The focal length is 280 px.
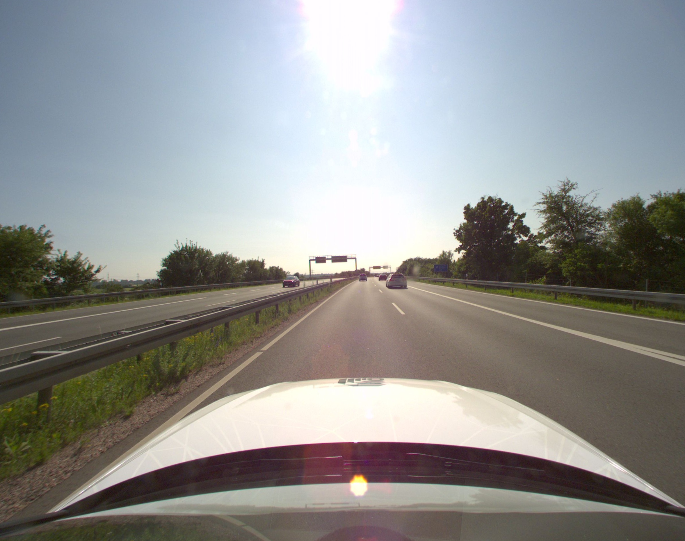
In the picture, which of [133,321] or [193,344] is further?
[133,321]

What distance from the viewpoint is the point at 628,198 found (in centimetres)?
1238

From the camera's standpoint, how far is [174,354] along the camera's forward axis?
15.4 ft

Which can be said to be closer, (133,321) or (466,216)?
(133,321)

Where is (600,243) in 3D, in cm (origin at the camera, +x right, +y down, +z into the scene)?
(1486, -155, 1545)

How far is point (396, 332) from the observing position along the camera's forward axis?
6.98 m

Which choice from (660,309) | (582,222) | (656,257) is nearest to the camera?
(660,309)

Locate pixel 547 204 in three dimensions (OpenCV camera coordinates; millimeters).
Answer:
(12605, -3976, 16639)

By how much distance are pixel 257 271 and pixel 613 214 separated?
2087 inches

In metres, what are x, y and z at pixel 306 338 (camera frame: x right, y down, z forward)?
(-0.84, 1.60, 6.74)

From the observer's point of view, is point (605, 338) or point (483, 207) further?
point (483, 207)

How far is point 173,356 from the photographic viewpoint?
14.5ft

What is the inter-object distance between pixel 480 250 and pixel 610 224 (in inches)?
570

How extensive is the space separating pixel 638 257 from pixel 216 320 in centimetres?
2029

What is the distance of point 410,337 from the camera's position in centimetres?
648

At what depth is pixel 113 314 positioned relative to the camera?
14.1 meters

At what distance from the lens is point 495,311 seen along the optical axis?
1031 centimetres

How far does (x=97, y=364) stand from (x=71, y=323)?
443 inches

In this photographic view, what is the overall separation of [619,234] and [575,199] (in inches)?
176

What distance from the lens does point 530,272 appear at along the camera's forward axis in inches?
812

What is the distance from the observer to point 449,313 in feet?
32.9

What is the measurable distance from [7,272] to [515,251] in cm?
3577

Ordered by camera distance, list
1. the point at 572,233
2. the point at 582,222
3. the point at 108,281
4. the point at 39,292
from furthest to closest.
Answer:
the point at 108,281 > the point at 39,292 > the point at 572,233 > the point at 582,222
